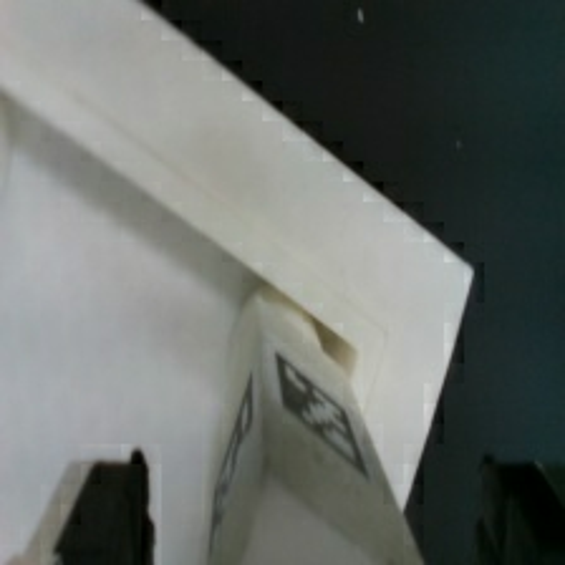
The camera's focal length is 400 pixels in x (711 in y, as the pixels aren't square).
Roughly how far is the spot at <203, 266> from the spot at <440, 311> in the actual scene? about 8.0cm
How distant is the spot at <107, 452> from the spot at <483, 44>? about 16.0cm
Which is the far one, the spot at <97, 419> or the spot at <440, 311>? the spot at <97, 419>
depth of the spot at <203, 266> about 14.3cm
Estimate the true distance between the spot at <341, 51> and the spot at <102, 442>. about 11.8cm
Could you estimate how far the spot at <102, 442> is from the camera? about 14.8cm
